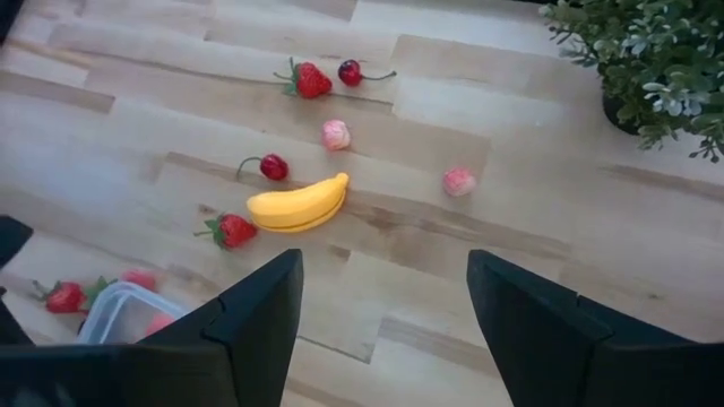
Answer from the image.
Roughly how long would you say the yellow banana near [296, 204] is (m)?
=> 0.088 m.
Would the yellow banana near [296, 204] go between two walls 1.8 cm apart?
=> No.
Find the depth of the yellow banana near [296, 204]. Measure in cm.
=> 32.1 cm.
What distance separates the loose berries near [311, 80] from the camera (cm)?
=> 34.7 cm.
